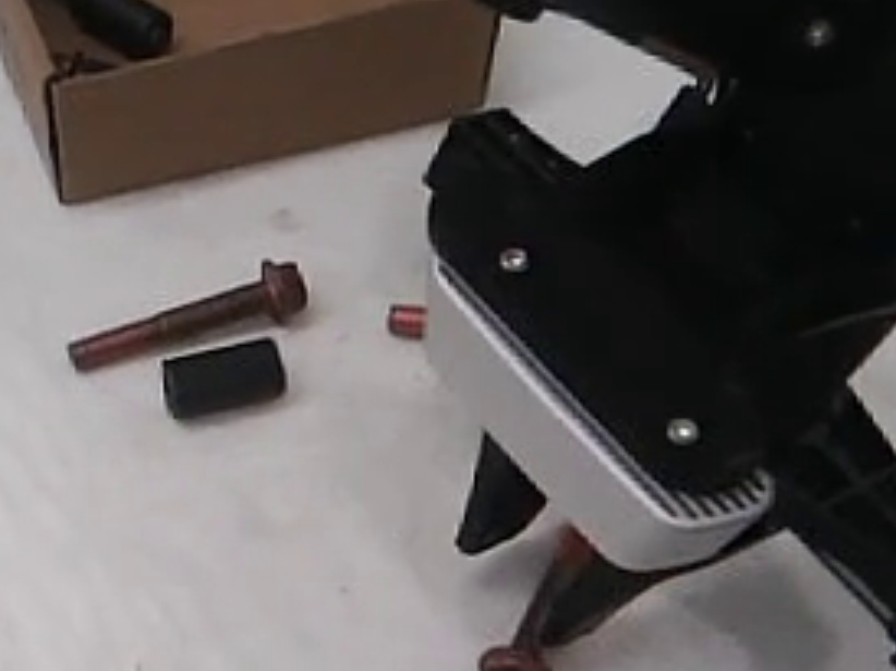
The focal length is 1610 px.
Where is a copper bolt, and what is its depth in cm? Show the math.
Position in the image: (279, 292)
Edges: (84, 372), (302, 282)
Apparent size = √((302 - 84)² + (372 - 282)²) = 236 px
Physical size ≈ 7.0 cm
Depth = focal length · physical size / apparent size = 1610 · 7.0 / 236 = 47.8 cm
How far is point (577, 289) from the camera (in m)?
0.278
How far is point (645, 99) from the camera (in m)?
0.548
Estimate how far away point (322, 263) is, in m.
0.500
